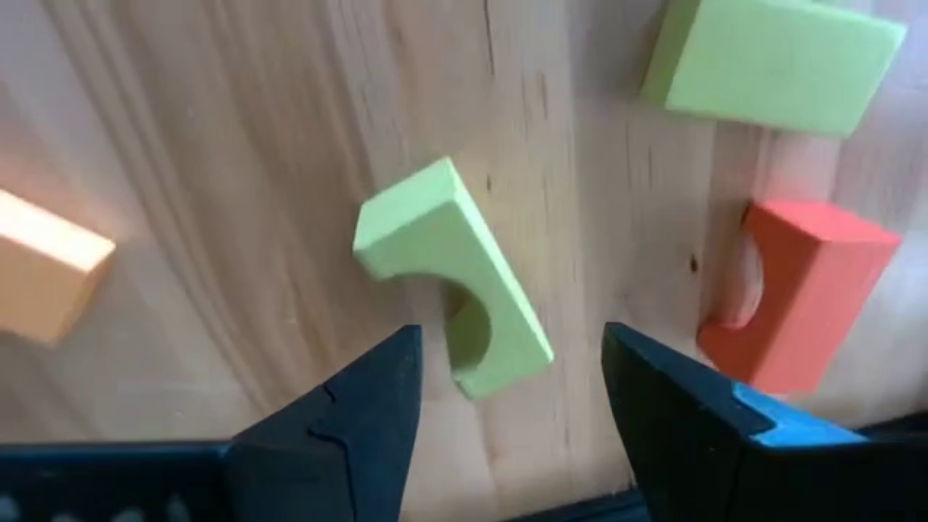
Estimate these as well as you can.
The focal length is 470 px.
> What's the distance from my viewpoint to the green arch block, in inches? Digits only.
4.7
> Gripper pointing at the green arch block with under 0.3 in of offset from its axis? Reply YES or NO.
NO
